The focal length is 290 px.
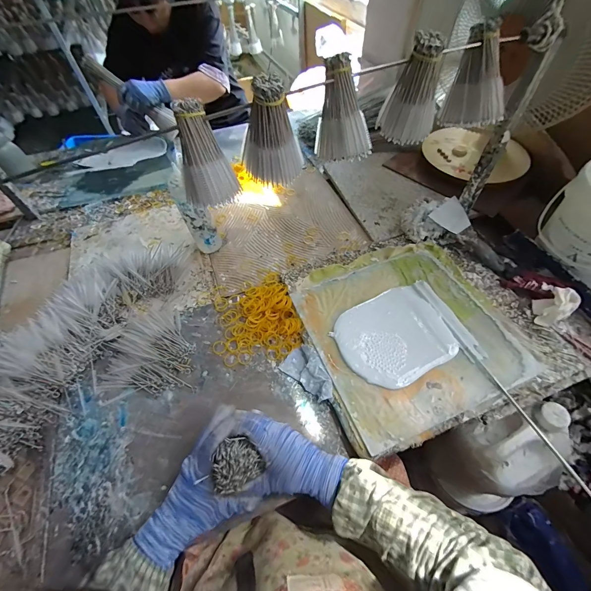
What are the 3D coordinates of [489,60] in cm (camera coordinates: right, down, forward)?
(28.7, -34.7, 43.4)

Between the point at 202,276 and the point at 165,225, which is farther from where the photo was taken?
the point at 165,225

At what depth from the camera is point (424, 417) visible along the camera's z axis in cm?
48.7

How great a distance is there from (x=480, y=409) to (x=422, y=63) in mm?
534

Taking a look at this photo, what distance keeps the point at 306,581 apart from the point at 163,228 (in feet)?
2.716

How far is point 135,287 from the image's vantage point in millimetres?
685

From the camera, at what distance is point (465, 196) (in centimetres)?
69.9

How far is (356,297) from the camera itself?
25.39 inches

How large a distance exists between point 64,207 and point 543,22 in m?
1.195

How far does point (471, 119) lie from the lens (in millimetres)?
477

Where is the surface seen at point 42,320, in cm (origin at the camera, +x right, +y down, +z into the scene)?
(-47.9, 4.6, 55.6)

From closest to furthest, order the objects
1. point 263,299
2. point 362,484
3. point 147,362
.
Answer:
point 362,484
point 147,362
point 263,299

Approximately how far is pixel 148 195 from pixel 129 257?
1.054 feet

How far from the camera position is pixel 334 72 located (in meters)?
0.386

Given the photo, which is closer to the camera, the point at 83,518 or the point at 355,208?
the point at 83,518

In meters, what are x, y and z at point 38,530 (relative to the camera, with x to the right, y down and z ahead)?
(-0.390, 0.358, 0.447)

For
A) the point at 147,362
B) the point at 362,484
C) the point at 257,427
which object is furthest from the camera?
the point at 147,362

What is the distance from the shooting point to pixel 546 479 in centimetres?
54.7

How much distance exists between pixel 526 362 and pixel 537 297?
175mm

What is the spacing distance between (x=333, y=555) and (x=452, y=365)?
0.353 meters

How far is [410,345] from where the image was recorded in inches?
21.90

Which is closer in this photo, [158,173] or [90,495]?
[90,495]

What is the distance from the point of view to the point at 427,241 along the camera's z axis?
0.727 m
